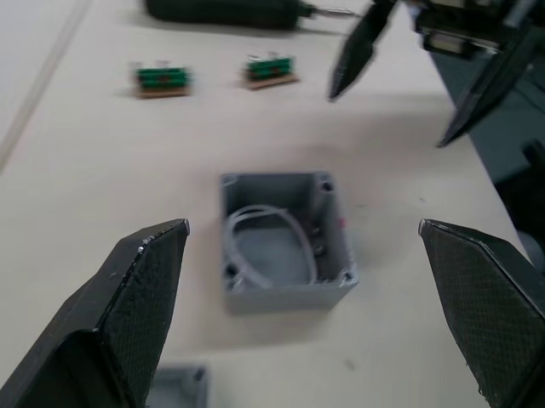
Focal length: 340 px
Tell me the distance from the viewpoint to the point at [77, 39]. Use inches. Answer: about 13 inches
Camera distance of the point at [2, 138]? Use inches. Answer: about 10 inches
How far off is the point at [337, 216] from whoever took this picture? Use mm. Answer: about 185 millimetres
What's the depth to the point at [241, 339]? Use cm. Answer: about 19 centimetres
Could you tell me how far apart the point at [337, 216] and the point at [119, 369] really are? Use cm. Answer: about 14 centimetres
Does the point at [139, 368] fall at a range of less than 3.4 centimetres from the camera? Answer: no
